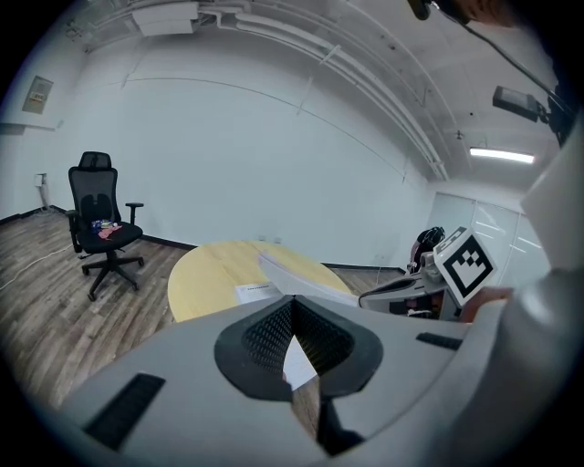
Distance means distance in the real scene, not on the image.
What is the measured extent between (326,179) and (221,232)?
156.9 centimetres

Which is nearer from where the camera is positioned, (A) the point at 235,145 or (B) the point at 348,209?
(A) the point at 235,145

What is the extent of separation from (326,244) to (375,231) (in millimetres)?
1146

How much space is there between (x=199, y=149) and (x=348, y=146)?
197.9 cm

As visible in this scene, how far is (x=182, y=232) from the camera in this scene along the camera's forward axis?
4.779ft

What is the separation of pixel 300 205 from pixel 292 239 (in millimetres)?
490

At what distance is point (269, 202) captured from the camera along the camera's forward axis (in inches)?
66.84

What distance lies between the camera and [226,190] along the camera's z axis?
149.2cm

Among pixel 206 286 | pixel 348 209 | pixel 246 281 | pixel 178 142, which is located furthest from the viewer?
pixel 348 209

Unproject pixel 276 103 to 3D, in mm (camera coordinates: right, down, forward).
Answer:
(-195, -1570, 1324)

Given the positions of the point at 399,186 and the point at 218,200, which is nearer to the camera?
the point at 218,200

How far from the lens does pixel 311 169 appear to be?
1.72 m

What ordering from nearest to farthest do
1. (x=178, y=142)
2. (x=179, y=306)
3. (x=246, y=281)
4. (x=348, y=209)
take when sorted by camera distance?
(x=179, y=306)
(x=246, y=281)
(x=178, y=142)
(x=348, y=209)

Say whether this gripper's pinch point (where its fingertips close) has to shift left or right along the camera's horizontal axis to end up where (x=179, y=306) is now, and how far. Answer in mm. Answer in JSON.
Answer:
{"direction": "left", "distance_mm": 241}

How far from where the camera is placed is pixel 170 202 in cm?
131.0

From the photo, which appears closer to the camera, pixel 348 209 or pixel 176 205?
pixel 176 205

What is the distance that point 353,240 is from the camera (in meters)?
2.34

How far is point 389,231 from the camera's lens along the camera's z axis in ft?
8.60

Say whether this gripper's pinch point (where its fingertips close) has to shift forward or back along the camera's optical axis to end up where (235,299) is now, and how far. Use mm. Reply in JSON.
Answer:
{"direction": "forward", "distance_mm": 187}

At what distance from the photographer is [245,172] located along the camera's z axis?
149.9 centimetres

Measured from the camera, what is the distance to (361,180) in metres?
2.02

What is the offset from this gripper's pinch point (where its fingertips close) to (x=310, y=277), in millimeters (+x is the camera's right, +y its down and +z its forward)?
(63, 122, 391)

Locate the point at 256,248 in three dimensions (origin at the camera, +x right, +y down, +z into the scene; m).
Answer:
(-0.158, 0.078, 0.608)

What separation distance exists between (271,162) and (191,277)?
1.56 m

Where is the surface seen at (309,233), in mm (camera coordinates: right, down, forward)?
(263, 27, 2011)

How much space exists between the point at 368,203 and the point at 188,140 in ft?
9.03

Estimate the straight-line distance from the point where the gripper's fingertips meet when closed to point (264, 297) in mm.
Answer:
242
